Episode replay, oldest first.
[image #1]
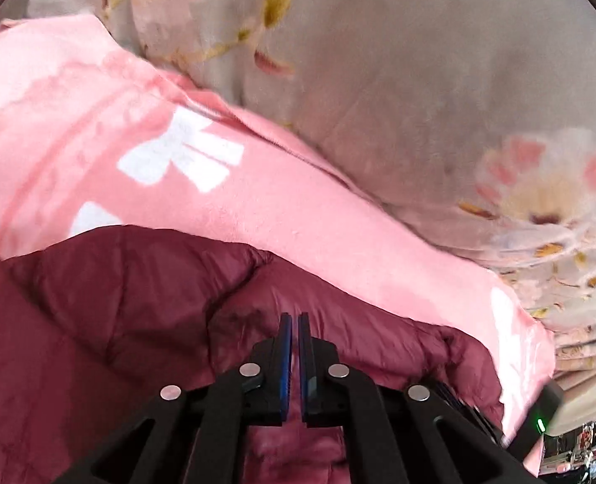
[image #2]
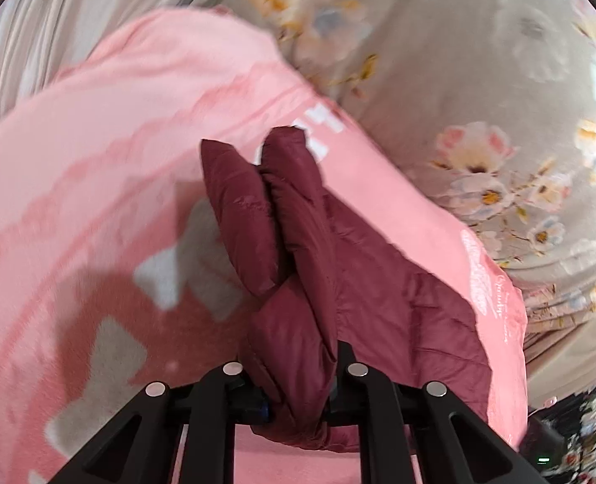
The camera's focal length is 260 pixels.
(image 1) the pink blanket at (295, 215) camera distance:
23.7 cm
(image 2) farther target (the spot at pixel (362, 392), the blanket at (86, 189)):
the blanket at (86, 189)
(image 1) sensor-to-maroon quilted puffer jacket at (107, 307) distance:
11.0 cm
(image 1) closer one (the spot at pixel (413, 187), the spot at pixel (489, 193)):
the spot at pixel (489, 193)
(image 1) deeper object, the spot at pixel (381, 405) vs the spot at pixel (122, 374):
the spot at pixel (122, 374)
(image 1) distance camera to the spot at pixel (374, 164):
26.9 cm
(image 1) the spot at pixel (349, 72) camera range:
18.3 cm
